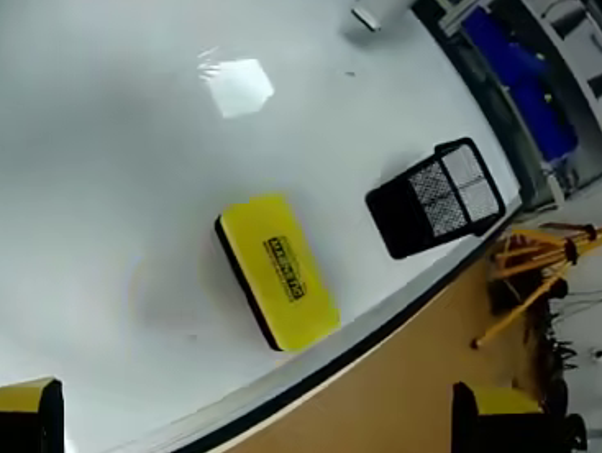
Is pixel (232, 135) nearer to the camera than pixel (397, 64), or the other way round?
pixel (232, 135)

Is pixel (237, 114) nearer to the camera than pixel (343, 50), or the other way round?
pixel (237, 114)

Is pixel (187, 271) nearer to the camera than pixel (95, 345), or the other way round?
pixel (95, 345)

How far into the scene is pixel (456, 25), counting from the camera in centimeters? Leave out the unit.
154.4

